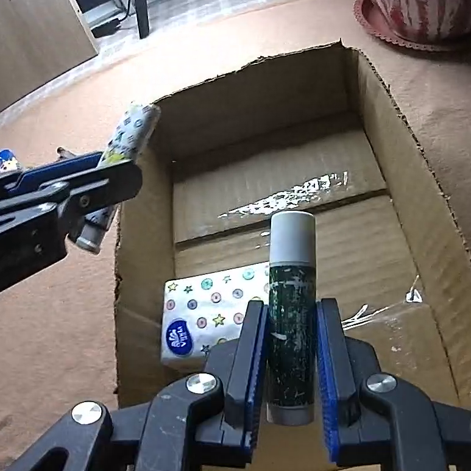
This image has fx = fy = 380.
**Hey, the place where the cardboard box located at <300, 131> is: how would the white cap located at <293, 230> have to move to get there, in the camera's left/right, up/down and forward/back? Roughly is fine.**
0.01 meters to the right, then 0.07 meters up, then 0.16 meters forward

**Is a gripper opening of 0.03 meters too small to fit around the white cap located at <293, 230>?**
nope

